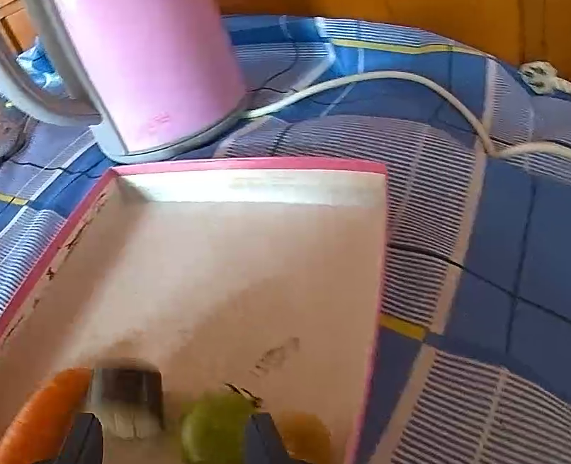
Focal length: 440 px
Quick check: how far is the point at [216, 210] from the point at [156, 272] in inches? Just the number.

2.2

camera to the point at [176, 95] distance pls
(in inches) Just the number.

12.0

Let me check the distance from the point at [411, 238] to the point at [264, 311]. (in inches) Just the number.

3.6

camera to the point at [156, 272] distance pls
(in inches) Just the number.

9.4

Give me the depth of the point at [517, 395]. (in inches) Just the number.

6.5

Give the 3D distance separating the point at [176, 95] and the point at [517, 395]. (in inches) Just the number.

11.2

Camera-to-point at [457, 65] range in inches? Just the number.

14.2

